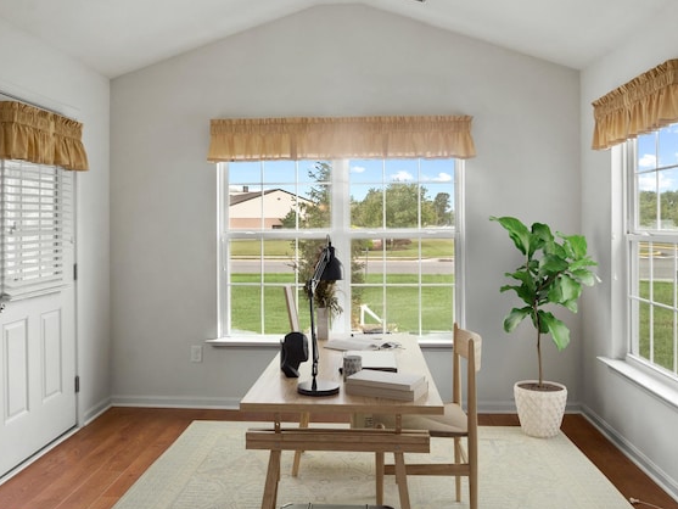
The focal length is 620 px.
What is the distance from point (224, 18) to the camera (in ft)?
14.8

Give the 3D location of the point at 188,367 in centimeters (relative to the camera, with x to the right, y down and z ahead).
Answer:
(-121, 90, 499)

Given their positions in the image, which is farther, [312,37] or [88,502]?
[312,37]

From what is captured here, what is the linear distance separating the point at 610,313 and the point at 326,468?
2197 mm

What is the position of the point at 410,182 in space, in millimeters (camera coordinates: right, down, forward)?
(568, -573, 4943)

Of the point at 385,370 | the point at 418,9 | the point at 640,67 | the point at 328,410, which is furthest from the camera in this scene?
the point at 418,9

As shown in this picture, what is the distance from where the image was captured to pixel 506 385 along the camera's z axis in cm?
487

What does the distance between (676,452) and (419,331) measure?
2.05 metres

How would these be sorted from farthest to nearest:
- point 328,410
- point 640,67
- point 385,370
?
point 640,67
point 385,370
point 328,410

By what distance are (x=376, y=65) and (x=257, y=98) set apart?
3.17 feet

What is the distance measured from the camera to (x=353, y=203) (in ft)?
16.3

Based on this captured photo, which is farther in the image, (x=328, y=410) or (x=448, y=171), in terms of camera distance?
(x=448, y=171)

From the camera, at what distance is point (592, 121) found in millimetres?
4566

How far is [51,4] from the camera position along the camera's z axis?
11.6 ft

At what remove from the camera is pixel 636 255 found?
4088 mm

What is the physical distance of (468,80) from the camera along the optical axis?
482 cm

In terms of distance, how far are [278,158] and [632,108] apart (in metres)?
2.47

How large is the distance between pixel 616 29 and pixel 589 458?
266 cm

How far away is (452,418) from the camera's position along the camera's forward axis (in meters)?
3.07

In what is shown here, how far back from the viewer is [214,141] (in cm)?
481

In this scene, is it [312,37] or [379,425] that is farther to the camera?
[312,37]

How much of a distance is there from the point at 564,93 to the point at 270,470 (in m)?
3.66

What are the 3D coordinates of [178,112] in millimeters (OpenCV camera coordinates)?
(-1274, -1124, 4932)
